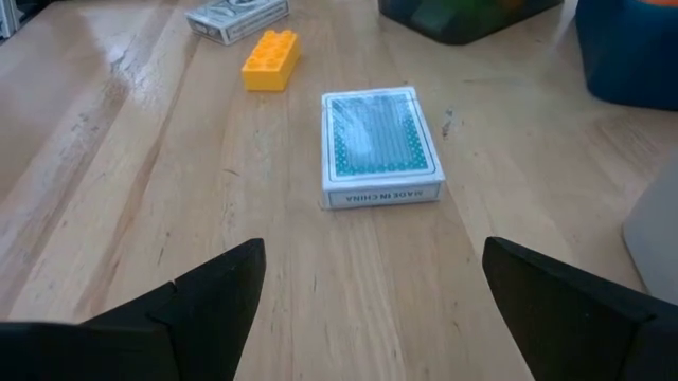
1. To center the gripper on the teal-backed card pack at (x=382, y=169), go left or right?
Right.
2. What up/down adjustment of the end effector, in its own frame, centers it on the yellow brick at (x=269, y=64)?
Up 5.6cm.
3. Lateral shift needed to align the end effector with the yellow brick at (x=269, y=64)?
Left 6.7cm.
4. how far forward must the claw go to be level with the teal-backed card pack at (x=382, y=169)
About 8.8cm.
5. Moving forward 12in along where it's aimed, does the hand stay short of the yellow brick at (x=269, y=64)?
No.
